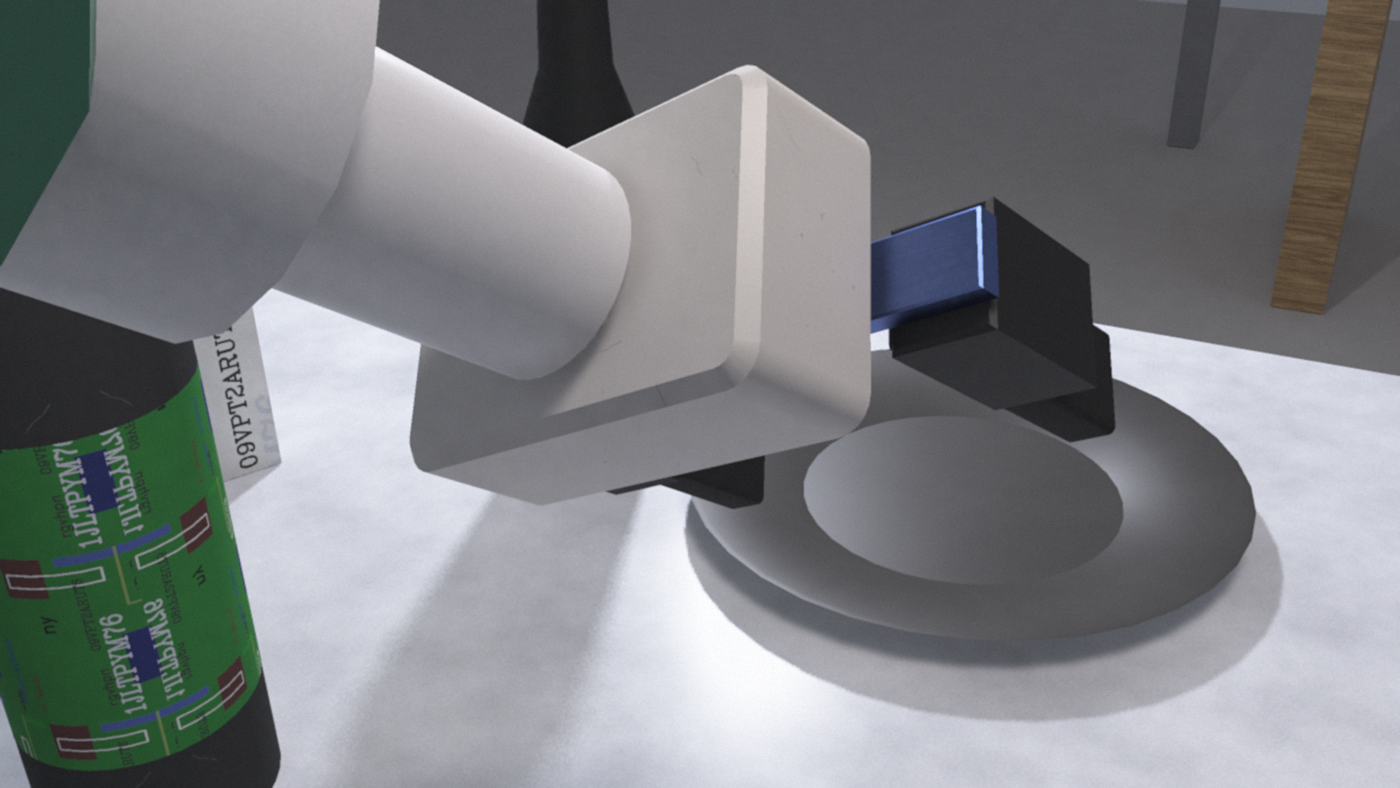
how much further is the plate at 995,516 than point 1341,776 from the cam
Measure in m.
=> Along the viewing axis, the plate at 995,516 lies beyond point 1341,776 by 0.13 m.
Would point 1081,4 be farther from the viewpoint than point 1161,441? Reply YES or NO.
=> YES
Find the distance between point 1118,375 and the camera. Measure in m.
=> From the look of it, point 1118,375 is 0.71 m from the camera.
